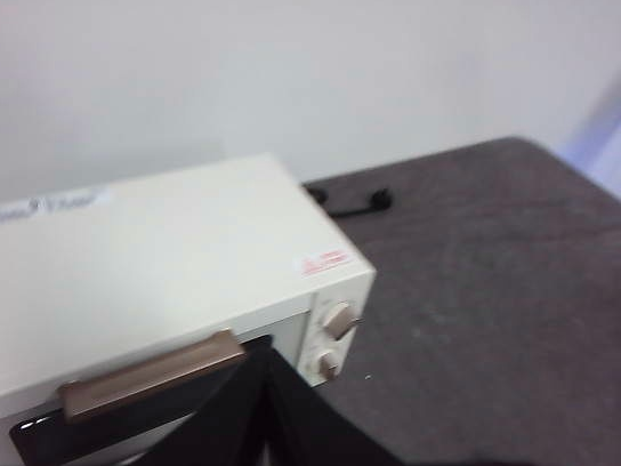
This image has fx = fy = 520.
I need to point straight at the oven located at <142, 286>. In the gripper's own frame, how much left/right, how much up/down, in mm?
Left 101 mm, down 96 mm
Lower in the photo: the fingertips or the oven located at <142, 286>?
The fingertips
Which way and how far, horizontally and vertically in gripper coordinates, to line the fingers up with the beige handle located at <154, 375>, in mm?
Left 83 mm, down 142 mm
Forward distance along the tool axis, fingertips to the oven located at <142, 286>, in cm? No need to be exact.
29 cm
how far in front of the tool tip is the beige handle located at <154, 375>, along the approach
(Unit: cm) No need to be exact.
23 cm
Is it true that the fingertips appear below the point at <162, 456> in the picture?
No
